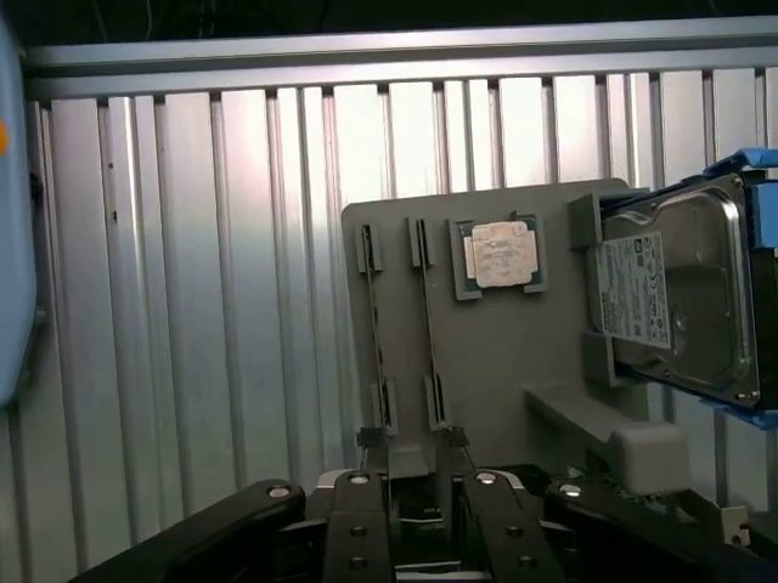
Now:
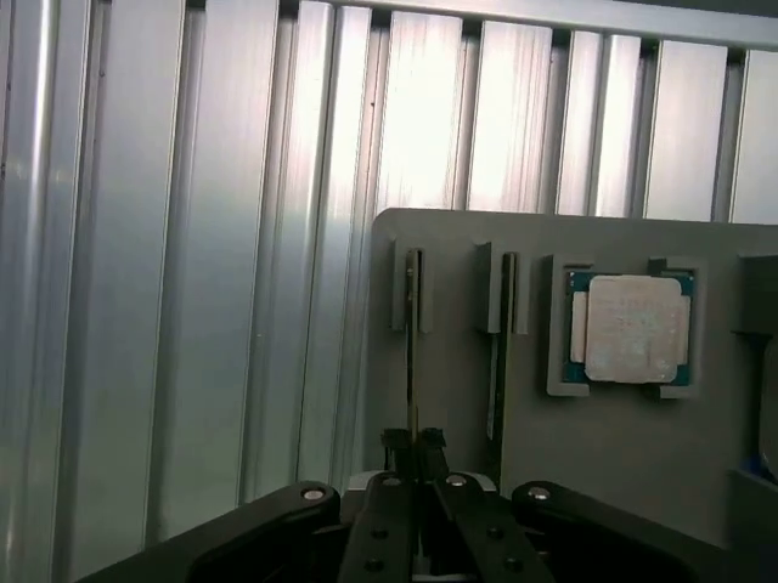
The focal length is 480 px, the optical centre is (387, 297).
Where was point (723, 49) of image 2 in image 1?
[538, 79]
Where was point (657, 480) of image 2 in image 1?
[535, 345]
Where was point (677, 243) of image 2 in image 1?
[526, 200]
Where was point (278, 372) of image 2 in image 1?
[297, 313]
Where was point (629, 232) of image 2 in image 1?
[492, 198]
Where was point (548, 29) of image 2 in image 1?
[429, 83]
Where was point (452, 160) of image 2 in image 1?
[383, 171]
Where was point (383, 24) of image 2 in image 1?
[329, 94]
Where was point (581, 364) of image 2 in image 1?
[474, 279]
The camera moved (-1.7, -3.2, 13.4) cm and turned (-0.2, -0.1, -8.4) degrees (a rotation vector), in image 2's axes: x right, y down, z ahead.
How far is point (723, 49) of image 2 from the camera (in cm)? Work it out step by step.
Match in image 1: (538, 79)
Lens distortion: small
Corrected for the turn = (538, 79) rotated by (0.2, 0.1, 8.4) degrees = (570, 101)
Disparity in x = 570 - 723 = -153 px
Pixels from centre = 570 - 387 = 183 px
Depth = (focal length * move right - pixels from centre * move ahead) / disparity = (480 * (-1.7) - 183 * 13.4) / (-153) = (-816 - 2452.2) / (-153) = -3268.2 / (-153) = 21.4 cm
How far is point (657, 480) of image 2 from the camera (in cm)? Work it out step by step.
Match in image 1: (535, 345)
Lens distortion: small
Corrected for the turn = (535, 345) rotated by (0.2, 0.1, 8.4) degrees = (527, 365)
Disparity in x = 527 - 657 = -130 px
Pixels from centre = 527 - 387 = 140 px
Depth = (focal length * move right - pixels from centre * move ahead) / disparity = (480 * (-1.7) - 140 * 13.4) / (-130) = (-816 - 1876) / (-130) = -2692 / (-130) = 20.7 cm
